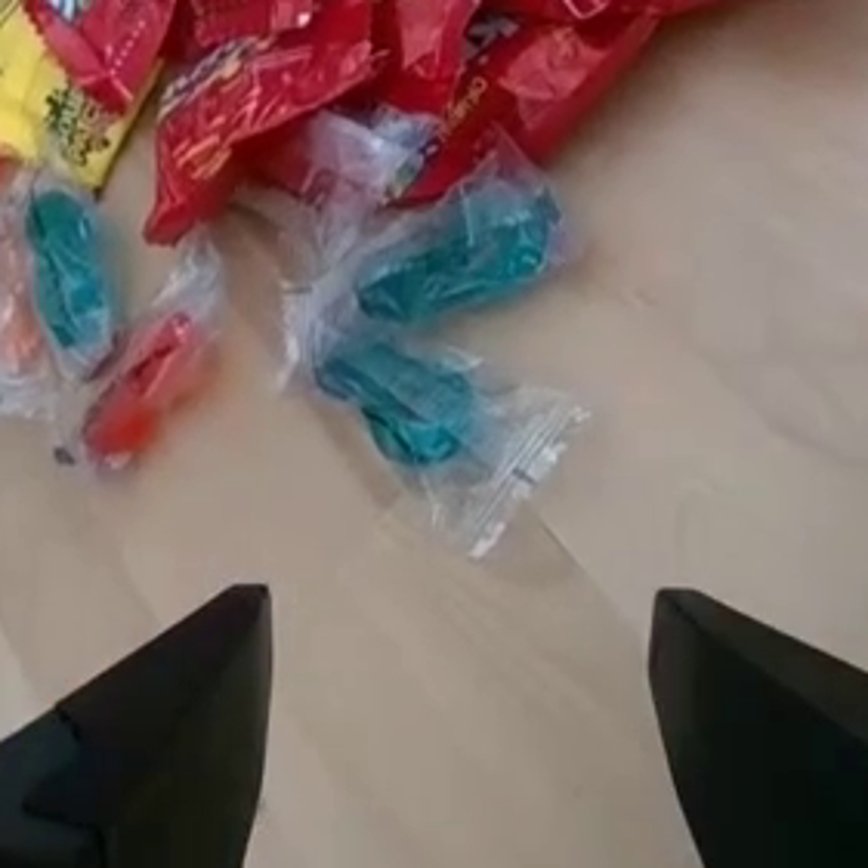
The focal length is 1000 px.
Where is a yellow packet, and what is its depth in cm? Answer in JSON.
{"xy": [13, 100], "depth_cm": 29.8}
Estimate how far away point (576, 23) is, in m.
0.21
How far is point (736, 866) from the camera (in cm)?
8.6
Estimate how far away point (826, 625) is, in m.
0.18
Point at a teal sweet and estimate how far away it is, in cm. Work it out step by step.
Location: (75, 288)
Endpoints: (49, 191), (94, 370)
Size in pixels = √((94 − 49)² + (370 − 191)²) = 185 px
Physical size ≈ 5.3 cm
Depth = focal length × physical size ÷ size in pixels = 1000 × 5.3 ÷ 185 = 28.6 cm
